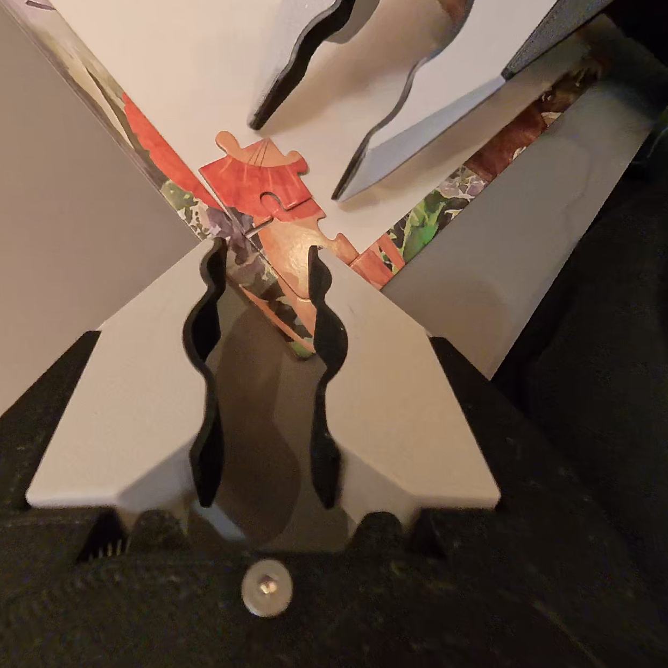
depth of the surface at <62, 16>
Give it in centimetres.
13.8 cm

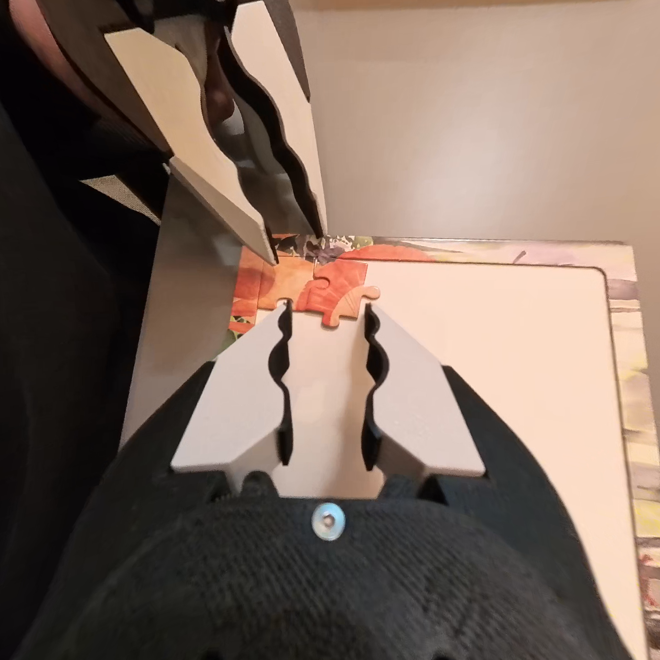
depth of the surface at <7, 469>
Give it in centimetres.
12.5 cm

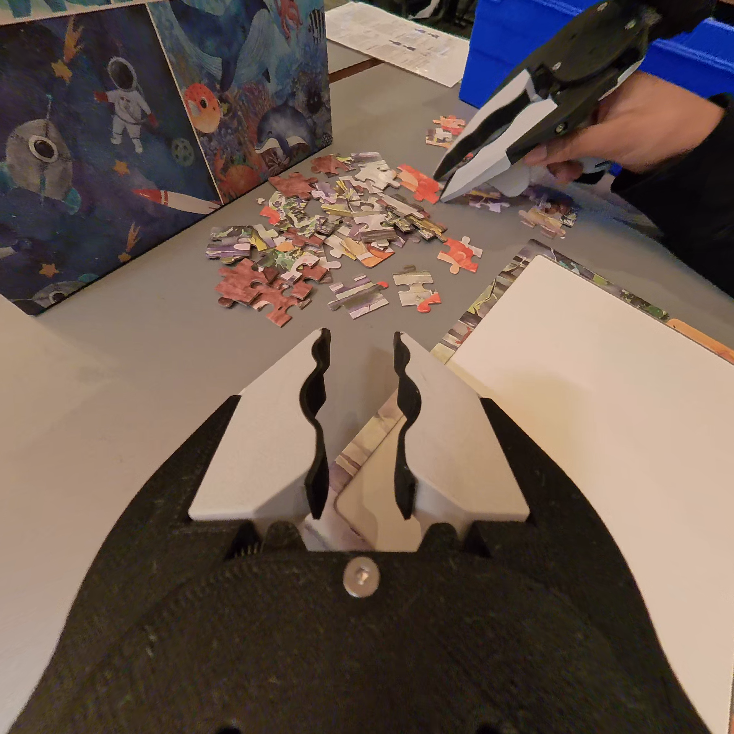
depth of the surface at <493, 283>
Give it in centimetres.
25.0 cm

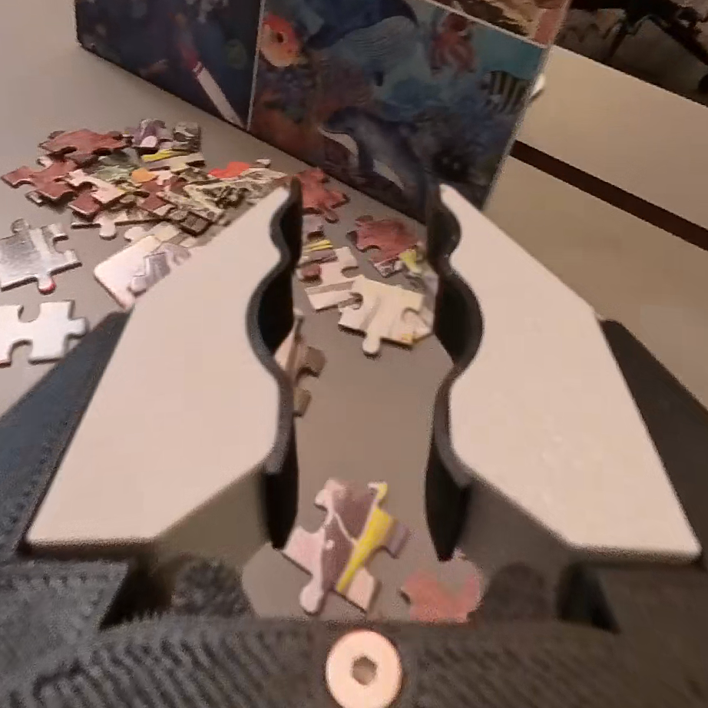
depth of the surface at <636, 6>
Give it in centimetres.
181.6 cm

